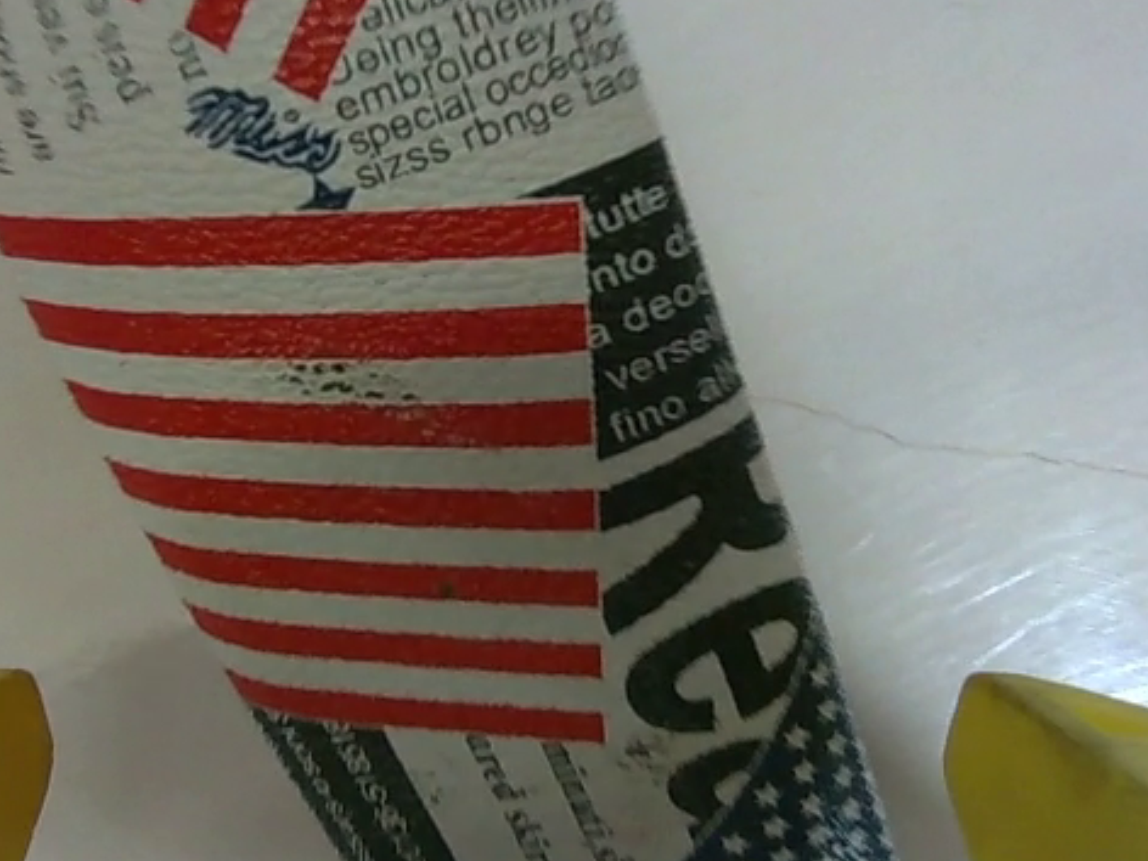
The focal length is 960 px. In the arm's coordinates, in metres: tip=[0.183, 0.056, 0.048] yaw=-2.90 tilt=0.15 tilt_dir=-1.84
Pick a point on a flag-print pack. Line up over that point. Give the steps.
Flag-print pack: at (395, 383)
Going straight down, the gripper lands at: (500, 724)
Error right in the image ≈ -0.010 m
Error up in the image ≈ 0.036 m
Image right, in the arm's axes = (cos(yaw), sin(yaw)) = (cos(-2.90), sin(-2.90)) = (-0.971, -0.239)
Image up, in the arm's axes = (-sin(yaw), cos(yaw)) = (0.239, -0.971)
Move = error right * image right + error up * image up = -0.010 * (-0.971, -0.239) + 0.036 * (0.239, -0.971) = (0.018, -0.033) m
Goal = tip + move = (0.183, 0.056) + (0.018, -0.033) = (0.201, 0.023) m
Distance to move = sqrt(0.018^2 + (-0.033)^2) = 0.038 m
Lined up before moving (within 0.02 m)? 0.038 >= 0.02, so no
